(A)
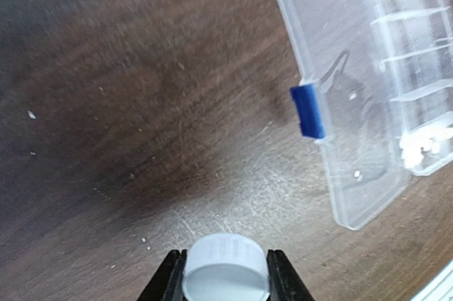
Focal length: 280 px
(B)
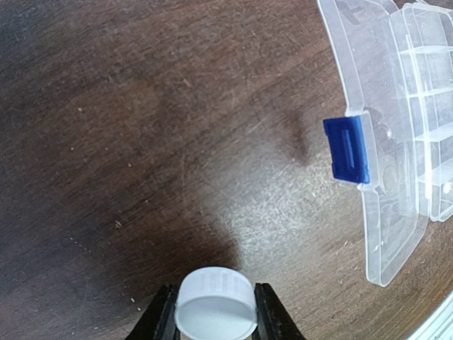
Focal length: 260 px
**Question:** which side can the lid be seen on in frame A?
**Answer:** right

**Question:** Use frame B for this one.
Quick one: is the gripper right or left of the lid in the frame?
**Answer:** left

